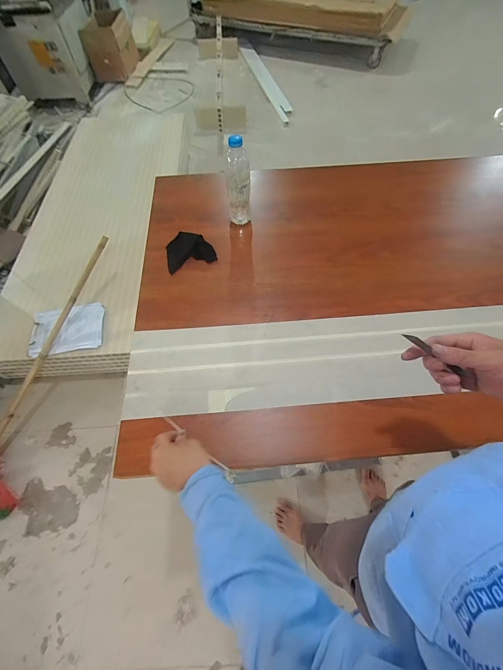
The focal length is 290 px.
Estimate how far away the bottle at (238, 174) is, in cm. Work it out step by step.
Opposite edges: (237, 134), (237, 225)
Actual size ≈ 23.5 cm
Size in pixels = 225 - 134 = 91 px
Depth = focal length · actual size / size in pixels = 290 · 23.5 / 91 = 74.9 cm
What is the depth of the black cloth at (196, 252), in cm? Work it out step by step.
Opposite edges: (167, 263), (214, 249)
Actual size ≈ 13.1 cm
Size in pixels = √((214 - 167)² + (263 - 249)²) = 49 px
Depth = focal length · actual size / size in pixels = 290 · 13.1 / 49 = 77.5 cm
